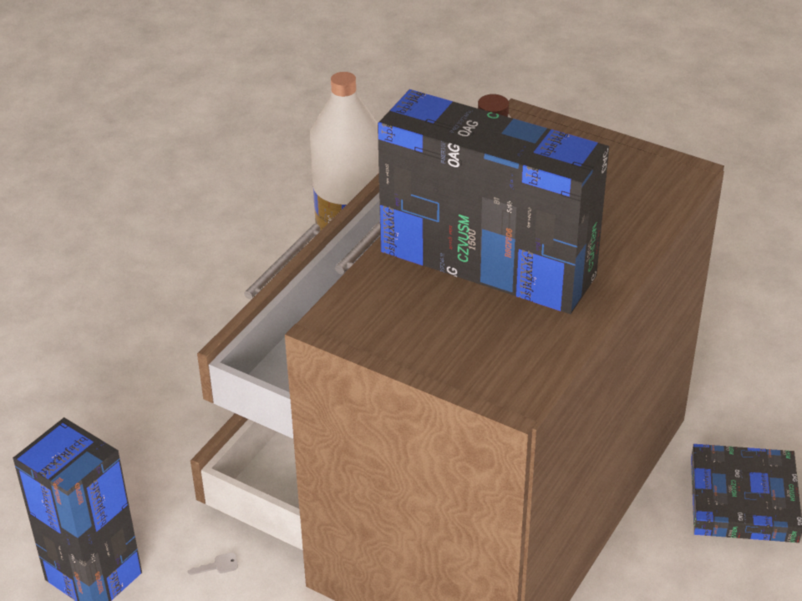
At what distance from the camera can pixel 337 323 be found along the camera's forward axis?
1.406 meters

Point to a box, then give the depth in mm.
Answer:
(491, 199), 1371 mm

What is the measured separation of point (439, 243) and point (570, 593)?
0.429m

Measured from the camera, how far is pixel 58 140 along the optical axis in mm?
2263

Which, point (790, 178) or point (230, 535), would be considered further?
point (790, 178)

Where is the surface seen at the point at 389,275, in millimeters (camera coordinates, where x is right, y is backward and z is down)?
(-11, -1456, -24)

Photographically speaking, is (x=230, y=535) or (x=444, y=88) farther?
(x=444, y=88)

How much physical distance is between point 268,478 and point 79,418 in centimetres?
26.4

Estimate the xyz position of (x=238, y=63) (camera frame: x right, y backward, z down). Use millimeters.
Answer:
(-257, -2415, -375)

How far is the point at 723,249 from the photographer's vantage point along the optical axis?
2056 mm

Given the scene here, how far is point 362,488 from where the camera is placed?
1.474m

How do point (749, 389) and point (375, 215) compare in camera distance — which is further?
point (749, 389)

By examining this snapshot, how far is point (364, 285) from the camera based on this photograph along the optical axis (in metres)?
1.446

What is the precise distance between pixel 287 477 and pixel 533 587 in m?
0.373

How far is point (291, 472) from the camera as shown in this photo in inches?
68.30

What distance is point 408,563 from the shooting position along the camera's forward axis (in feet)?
4.947

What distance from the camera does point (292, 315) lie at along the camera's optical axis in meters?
1.647

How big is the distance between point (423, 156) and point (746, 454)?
604 millimetres
